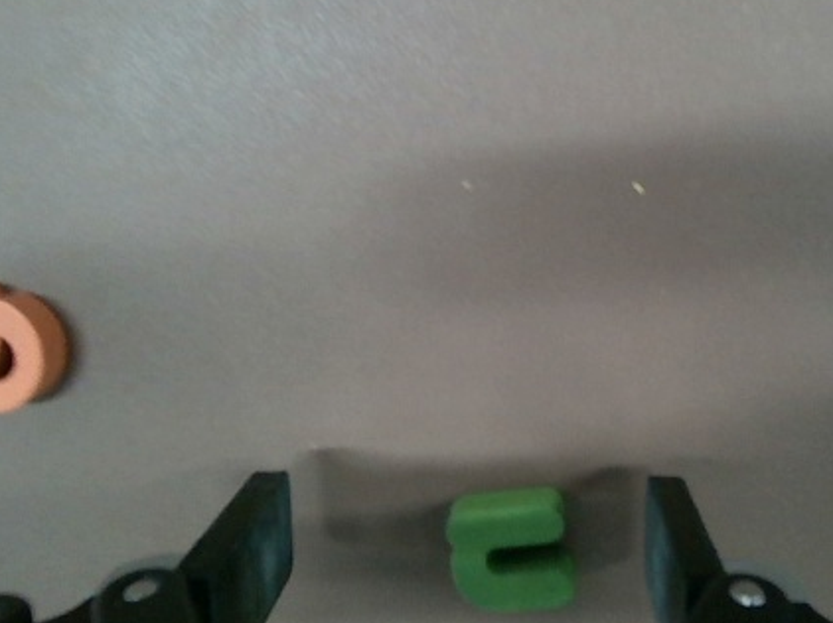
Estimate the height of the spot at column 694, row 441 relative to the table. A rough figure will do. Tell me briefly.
Its height is 0 centimetres.
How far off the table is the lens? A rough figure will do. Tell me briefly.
It's 15 centimetres up.
